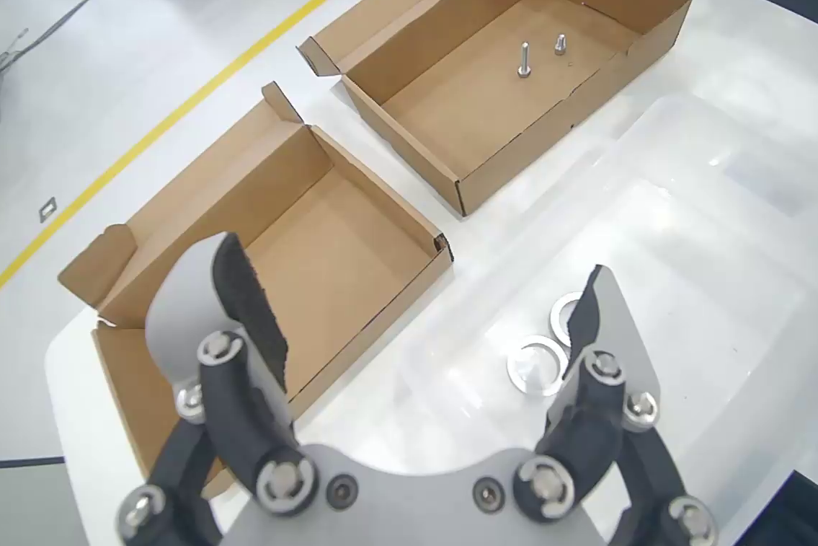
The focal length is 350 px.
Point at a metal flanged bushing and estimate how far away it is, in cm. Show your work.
Position in the image: (536, 341)
Edges: (529, 394), (543, 336)
Apparent size = √((543 - 529)² + (394 - 336)²) = 60 px
True size ≈ 4.8 cm
Distance from the camera = focal length · true size / apparent size = 350 · 4.8 / 60 = 28.0 cm
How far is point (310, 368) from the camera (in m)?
0.338
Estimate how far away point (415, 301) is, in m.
0.338
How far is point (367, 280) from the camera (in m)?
0.362
